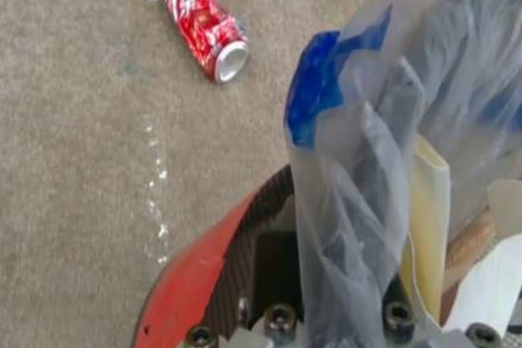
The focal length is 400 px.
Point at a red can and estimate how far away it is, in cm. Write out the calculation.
Location: (206, 17)
Endpoints: (180, 34), (220, 7)
Size in the image = √((220 − 180)² + (34 − 7)²) = 48 px
Physical size ≈ 6.1 cm
Depth = focal length × physical size ÷ size in the image = 400 × 6.1 ÷ 48 = 50.8 cm
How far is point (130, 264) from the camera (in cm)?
43.3
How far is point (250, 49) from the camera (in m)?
0.587
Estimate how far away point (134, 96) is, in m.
0.494
